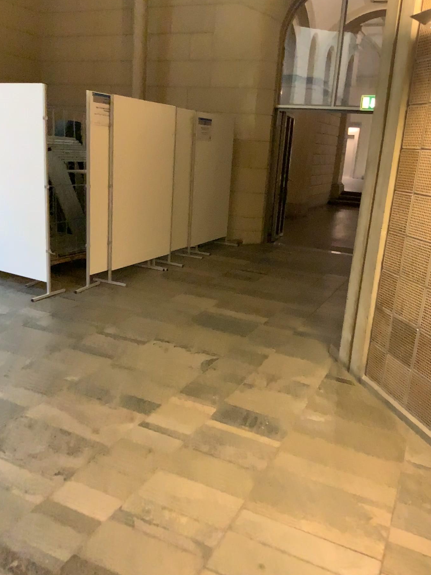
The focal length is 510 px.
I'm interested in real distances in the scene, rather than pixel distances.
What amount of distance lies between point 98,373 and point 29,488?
1.19m

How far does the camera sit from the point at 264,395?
3.25 meters

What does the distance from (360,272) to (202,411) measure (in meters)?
1.47

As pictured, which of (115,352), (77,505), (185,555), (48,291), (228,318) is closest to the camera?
(185,555)

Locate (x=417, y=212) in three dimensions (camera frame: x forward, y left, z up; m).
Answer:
(2.96, -1.18, 0.44)

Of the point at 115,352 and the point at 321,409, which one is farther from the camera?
the point at 115,352

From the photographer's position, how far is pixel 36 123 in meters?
4.53

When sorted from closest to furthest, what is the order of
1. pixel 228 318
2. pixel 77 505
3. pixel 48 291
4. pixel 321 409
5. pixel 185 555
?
pixel 185 555
pixel 77 505
pixel 321 409
pixel 228 318
pixel 48 291

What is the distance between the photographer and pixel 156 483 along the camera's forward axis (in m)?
2.35

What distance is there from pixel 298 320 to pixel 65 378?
224cm

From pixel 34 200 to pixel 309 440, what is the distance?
10.5 ft

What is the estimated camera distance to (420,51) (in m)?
2.89

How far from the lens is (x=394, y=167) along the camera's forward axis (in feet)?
10.5

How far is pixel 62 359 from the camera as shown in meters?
3.56

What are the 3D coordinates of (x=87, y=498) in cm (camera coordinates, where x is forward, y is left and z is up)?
(221, 55, -90)

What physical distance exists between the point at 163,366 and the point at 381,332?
58.6 inches

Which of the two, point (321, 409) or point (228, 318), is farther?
point (228, 318)

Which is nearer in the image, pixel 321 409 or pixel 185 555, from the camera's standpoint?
pixel 185 555

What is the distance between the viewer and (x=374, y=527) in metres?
2.18

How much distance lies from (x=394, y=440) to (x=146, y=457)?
136cm

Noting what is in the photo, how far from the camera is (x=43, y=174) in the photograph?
4.64 m

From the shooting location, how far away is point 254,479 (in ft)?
8.00

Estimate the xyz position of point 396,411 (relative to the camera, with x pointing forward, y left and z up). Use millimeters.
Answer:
(3122, -1102, -758)
